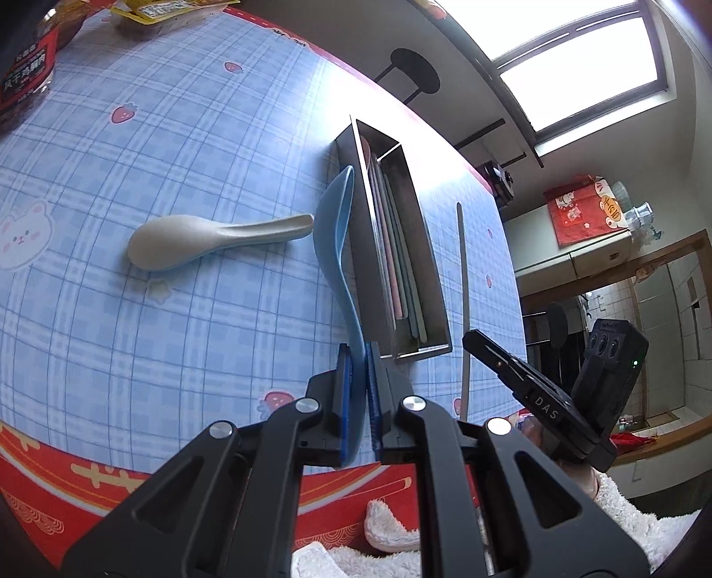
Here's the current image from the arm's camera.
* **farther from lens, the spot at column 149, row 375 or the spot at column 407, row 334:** The spot at column 407, row 334
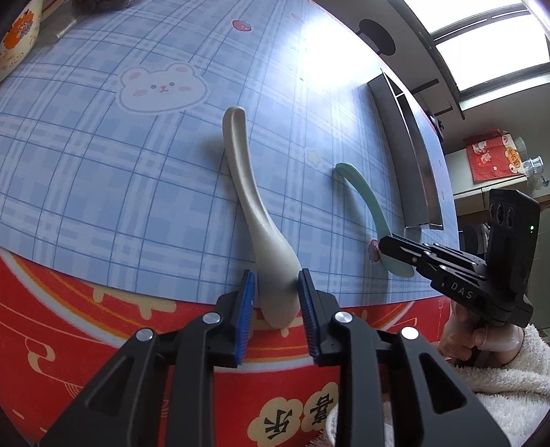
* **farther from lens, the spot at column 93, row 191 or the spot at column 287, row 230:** The spot at column 287, row 230
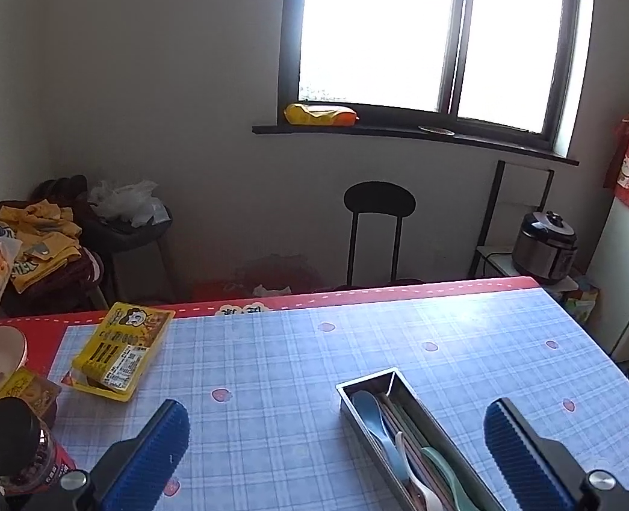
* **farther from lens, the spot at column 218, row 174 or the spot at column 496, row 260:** The spot at column 496, row 260
